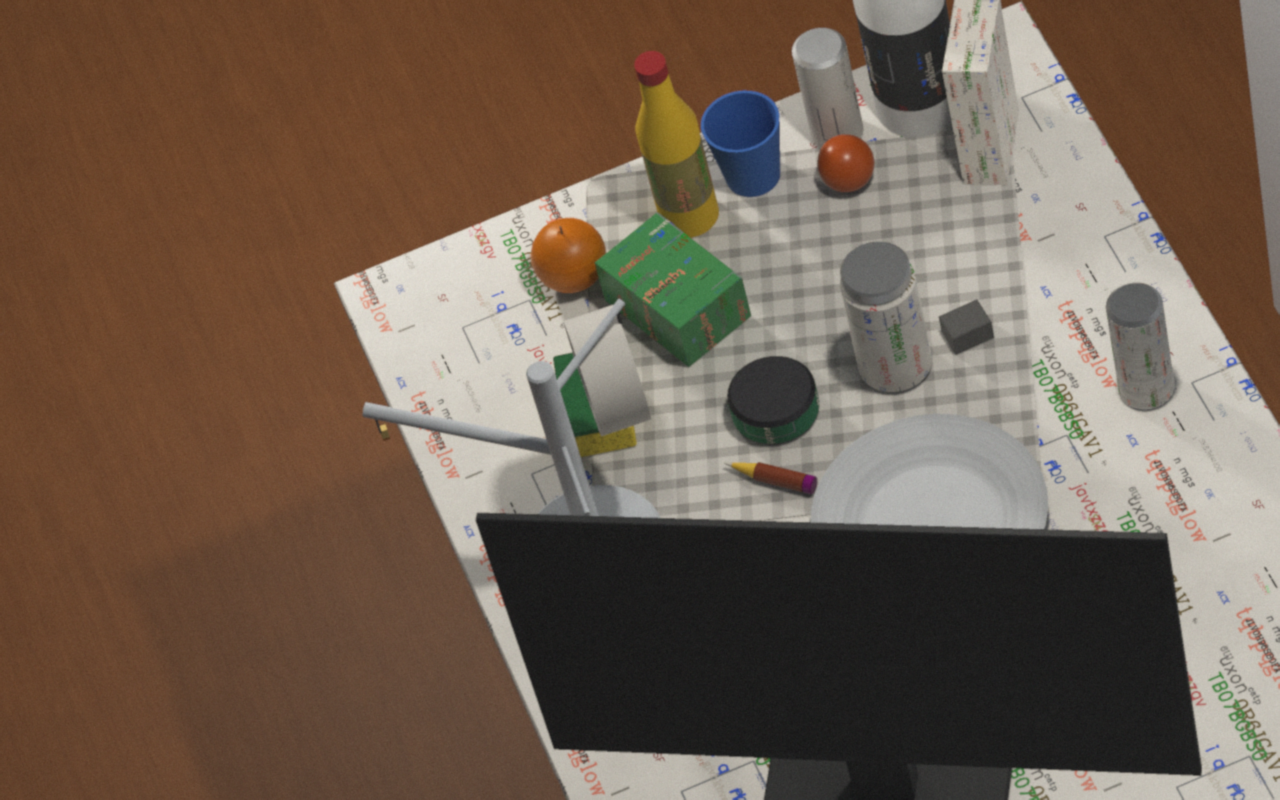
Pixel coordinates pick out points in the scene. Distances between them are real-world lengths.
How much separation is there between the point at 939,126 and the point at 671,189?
0.28m

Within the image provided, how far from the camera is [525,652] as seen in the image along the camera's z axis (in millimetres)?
4243

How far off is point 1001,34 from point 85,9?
5.578 ft

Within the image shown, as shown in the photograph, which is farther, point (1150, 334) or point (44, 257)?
point (44, 257)

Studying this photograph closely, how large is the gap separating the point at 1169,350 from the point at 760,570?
0.64 m

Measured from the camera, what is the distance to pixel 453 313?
4796 mm

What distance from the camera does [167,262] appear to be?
578.0cm

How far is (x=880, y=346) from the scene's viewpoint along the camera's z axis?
4580mm

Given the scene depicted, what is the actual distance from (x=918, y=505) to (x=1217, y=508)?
0.28 m

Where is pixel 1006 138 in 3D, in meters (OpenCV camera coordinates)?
(0.357, -0.255, 4.758)

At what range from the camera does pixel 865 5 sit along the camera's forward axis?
15.380 feet

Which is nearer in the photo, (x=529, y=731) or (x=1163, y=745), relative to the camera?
(x=1163, y=745)

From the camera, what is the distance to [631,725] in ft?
14.15

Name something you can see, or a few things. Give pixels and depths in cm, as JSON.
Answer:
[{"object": "marker", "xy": [777, 476], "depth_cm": 458.7}, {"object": "jar", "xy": [885, 316], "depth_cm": 454.4}]

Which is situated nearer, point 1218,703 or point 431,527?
point 1218,703

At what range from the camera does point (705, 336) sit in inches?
184.75

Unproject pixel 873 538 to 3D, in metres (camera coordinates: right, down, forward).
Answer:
(0.192, 0.114, 4.016)

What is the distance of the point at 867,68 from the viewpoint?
15.727ft
